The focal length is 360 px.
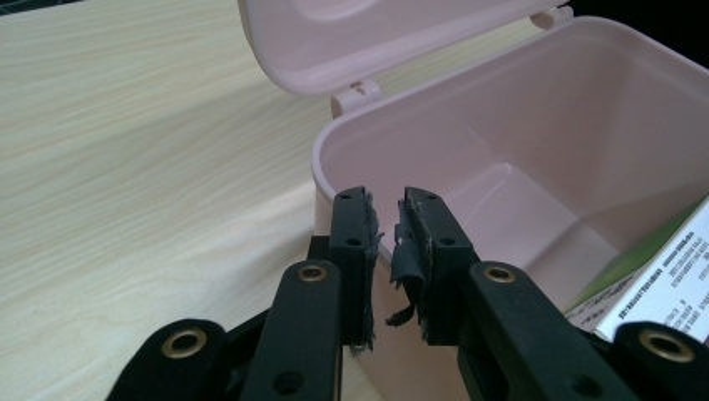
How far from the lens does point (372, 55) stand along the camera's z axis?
15.7cm

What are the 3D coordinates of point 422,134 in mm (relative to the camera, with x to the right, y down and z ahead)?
(35, -34, 187)

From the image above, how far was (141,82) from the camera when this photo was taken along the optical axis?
32.1cm

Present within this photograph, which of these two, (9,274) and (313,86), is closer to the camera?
(313,86)

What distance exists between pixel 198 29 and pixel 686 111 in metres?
0.412

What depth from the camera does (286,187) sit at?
0.273 m

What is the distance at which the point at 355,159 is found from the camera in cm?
15.8

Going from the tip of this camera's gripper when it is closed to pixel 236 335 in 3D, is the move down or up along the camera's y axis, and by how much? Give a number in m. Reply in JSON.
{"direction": "down", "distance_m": 0.017}

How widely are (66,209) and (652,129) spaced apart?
1.241 feet

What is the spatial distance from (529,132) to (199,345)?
283 mm

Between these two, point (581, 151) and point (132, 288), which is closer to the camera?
point (132, 288)

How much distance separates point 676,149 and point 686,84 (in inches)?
1.48

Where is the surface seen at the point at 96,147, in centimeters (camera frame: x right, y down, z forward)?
(-19.6, -4.0, 27.4)

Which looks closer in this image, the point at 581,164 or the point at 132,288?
the point at 132,288

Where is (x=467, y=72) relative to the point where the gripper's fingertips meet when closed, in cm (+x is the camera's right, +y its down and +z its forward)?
(4.5, -6.9, 6.1)

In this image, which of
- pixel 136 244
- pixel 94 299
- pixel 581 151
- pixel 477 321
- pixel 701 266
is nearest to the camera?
pixel 477 321

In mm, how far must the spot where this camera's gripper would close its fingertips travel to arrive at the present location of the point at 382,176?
78

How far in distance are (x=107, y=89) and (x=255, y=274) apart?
22.3 cm

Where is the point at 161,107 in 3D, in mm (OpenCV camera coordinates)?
(-163, -79, 306)

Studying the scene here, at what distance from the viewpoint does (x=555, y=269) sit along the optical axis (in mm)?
255

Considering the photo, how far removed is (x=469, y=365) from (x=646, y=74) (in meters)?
0.229

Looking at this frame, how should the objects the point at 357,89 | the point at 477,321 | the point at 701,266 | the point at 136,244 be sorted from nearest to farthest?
1. the point at 477,321
2. the point at 357,89
3. the point at 701,266
4. the point at 136,244

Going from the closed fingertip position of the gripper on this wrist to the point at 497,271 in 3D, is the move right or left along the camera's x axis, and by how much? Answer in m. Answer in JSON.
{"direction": "right", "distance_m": 0.019}

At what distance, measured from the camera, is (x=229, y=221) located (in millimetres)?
250

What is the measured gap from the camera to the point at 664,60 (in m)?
0.201

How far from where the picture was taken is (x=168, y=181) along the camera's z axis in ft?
0.865

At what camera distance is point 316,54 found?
14.3 cm
